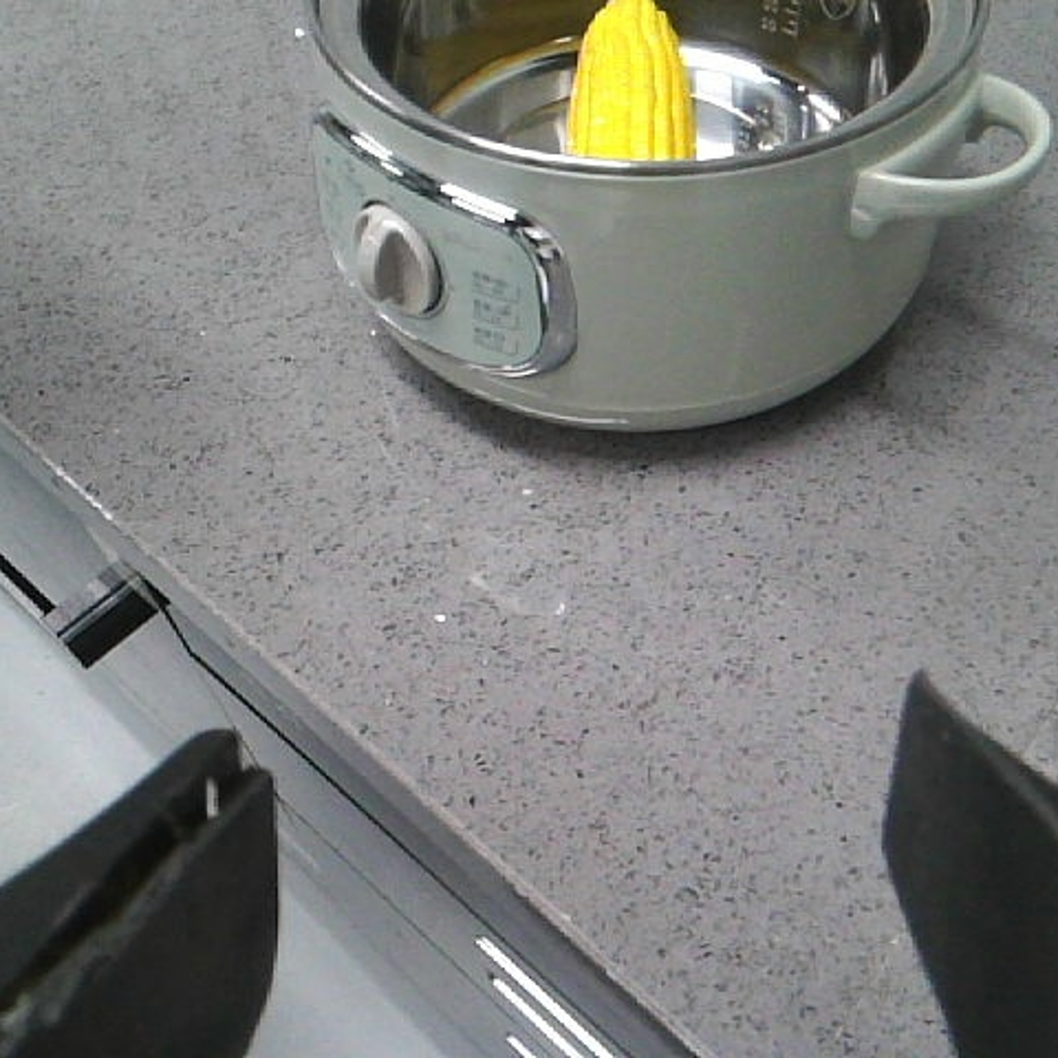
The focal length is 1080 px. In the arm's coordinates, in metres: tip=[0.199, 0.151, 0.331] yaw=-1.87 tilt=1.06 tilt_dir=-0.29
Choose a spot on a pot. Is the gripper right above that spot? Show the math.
Pot: pixel (587, 292)
Going straight down, the gripper lands: below the image
Gap right in the image ≈ 0.005 m
Gap up in the image ≈ 0.227 m
Image right, in the arm's axes = (cos(yaw), sin(yaw)) = (cos(-1.87), sin(-1.87)) = (-0.295, -0.956)
Image up, in the arm's axes = (-sin(yaw), cos(yaw)) = (0.956, -0.295)
Move = gap right * image right + gap up * image up = 0.005 * (-0.295, -0.956) + 0.227 * (0.956, -0.295) = (0.216, -0.072) m
New position = tip + move = (0.199, 0.151) + (0.216, -0.072) = (0.415, 0.079) m
Distance to move = sqrt(0.216^2 + (-0.072)^2) = 0.228 m
Lined up (within 0.02 m)? 0.228 >= 0.02, so no
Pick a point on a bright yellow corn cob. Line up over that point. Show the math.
Bright yellow corn cob: pixel (631, 100)
Going straight down, the gripper lands: below the image
Gap right in the image ≈ 0.025 m
Gap up in the image ≈ 0.324 m
Image right, in the arm's axes = (cos(yaw), sin(yaw)) = (cos(-1.87), sin(-1.87)) = (-0.295, -0.956)
Image up, in the arm's axes = (-sin(yaw), cos(yaw)) = (0.956, -0.295)
Move = gap right * image right + gap up * image up = 0.025 * (-0.295, -0.956) + 0.324 * (0.956, -0.295) = (0.302, -0.119) m
New position = tip + move = (0.199, 0.151) + (0.302, -0.119) = (0.501, 0.032) m
Distance to move = sqrt(0.302^2 + (-0.119)^2) = 0.325 m
Lined up before the move (within 0.02 m)? 0.325 >= 0.02, so no
